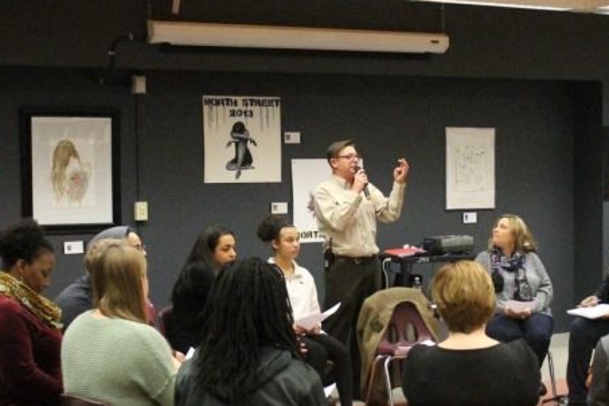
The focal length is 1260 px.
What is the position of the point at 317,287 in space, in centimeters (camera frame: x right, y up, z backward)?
(10, -61, -922)

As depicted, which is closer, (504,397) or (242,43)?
(504,397)

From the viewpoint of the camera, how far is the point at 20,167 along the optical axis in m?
8.18

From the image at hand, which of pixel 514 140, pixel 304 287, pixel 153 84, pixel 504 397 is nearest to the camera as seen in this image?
pixel 504 397

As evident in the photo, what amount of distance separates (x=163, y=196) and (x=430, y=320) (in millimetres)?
2031

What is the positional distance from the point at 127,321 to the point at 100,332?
0.34 ft

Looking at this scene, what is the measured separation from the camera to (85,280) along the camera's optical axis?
18.6ft

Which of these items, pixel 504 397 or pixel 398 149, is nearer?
pixel 504 397

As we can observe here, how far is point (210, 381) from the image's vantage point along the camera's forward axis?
401cm

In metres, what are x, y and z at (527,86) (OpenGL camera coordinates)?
(1.82, 0.95, -10.33)

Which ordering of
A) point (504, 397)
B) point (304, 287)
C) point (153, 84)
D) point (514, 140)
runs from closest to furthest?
point (504, 397) < point (304, 287) < point (153, 84) < point (514, 140)

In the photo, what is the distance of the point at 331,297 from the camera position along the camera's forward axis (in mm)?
8050

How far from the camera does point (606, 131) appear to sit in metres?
10.3

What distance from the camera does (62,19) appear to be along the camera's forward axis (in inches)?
318

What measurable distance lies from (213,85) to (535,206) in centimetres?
306

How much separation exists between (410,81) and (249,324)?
5885 mm

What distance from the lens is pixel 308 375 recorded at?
402 centimetres

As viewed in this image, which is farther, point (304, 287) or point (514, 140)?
point (514, 140)

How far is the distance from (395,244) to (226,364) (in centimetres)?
567

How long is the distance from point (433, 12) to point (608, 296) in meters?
3.01

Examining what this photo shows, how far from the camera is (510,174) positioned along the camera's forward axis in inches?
402

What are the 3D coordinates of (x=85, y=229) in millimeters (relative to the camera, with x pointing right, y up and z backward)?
(-1439, -175, -8396)

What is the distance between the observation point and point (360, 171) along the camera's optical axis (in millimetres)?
8030
